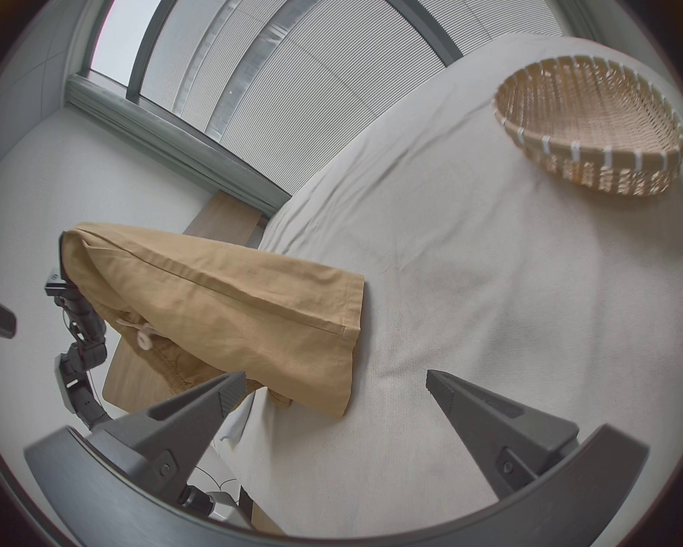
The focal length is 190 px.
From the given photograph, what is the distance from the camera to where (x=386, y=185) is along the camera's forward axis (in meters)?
0.421

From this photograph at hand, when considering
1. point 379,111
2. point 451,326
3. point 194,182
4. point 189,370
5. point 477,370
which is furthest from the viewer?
point 194,182

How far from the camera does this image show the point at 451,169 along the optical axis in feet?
0.949

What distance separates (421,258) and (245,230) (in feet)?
4.354

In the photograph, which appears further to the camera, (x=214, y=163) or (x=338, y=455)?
(x=214, y=163)

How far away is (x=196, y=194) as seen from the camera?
1160 millimetres

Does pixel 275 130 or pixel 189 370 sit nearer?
pixel 189 370

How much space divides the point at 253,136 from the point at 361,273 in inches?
53.33

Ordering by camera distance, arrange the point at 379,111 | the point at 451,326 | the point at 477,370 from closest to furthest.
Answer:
the point at 477,370 → the point at 451,326 → the point at 379,111

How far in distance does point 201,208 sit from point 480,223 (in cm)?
154.7

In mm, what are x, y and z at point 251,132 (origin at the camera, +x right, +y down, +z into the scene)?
(-607, -958, 1071)

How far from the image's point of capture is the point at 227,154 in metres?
1.129

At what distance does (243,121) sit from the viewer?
997mm

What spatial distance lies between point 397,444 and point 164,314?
299mm

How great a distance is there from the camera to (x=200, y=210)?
1.145 meters

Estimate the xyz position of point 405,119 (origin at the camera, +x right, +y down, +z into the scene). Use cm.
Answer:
(22.7, -53.8, 56.0)

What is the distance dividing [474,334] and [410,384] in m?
0.085

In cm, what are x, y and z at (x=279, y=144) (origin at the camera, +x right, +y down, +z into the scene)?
(-41.2, -87.2, 113.6)

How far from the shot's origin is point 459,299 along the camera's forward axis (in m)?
0.191

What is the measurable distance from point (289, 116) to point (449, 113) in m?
1.046

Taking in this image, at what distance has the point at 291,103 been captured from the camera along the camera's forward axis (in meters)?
0.941

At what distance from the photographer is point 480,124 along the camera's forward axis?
275 millimetres
